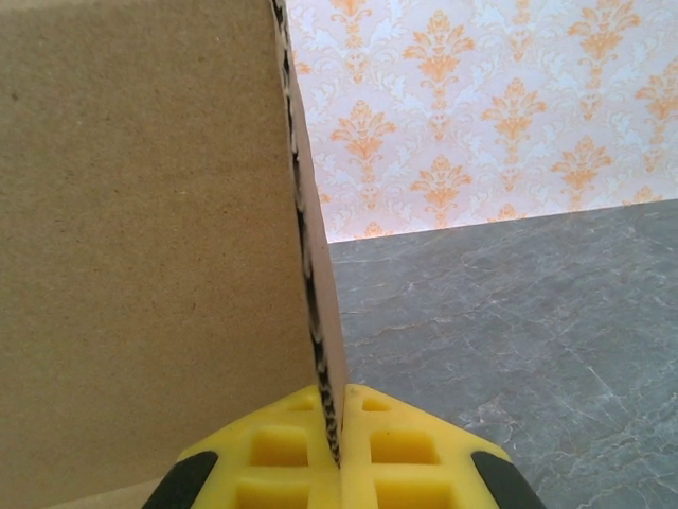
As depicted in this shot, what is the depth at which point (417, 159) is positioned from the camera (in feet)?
1.32

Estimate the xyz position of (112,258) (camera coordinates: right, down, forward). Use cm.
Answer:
(-4.6, 0.1, 8.2)

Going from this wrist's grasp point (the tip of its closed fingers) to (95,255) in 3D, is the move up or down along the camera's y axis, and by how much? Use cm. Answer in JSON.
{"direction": "up", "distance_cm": 3.4}

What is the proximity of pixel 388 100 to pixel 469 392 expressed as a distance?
0.26m

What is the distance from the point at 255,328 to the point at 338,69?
0.32 m

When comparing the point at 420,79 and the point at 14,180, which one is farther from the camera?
the point at 420,79

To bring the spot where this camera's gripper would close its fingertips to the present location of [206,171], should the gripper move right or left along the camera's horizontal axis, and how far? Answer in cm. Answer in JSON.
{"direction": "left", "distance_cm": 2.6}

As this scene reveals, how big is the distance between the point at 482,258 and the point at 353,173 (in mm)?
147

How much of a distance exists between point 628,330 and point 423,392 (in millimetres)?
143

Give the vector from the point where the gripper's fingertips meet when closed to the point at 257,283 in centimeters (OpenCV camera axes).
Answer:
(-1.9, -2.8, -0.4)

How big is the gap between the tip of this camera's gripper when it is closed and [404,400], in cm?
16.3

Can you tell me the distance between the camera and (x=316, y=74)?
363mm

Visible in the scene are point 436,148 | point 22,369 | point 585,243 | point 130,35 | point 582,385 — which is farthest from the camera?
point 436,148

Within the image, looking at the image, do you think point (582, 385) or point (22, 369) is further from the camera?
point (582, 385)

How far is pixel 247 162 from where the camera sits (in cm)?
7.7

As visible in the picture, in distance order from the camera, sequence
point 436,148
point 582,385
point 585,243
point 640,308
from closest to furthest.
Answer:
1. point 582,385
2. point 640,308
3. point 585,243
4. point 436,148

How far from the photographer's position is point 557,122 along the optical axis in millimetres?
390

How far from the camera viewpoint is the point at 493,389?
241 millimetres

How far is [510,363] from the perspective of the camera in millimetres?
256

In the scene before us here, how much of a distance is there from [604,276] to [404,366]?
17.8 centimetres

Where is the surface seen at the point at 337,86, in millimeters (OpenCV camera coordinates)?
(-5, -147, 368)

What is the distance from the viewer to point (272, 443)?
72mm

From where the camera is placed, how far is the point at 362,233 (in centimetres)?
44.0

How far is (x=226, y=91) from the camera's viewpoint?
71 mm

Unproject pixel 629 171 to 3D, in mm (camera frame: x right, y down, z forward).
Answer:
(291, -81, 416)

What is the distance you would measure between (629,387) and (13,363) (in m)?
0.28

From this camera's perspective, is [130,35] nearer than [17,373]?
Yes
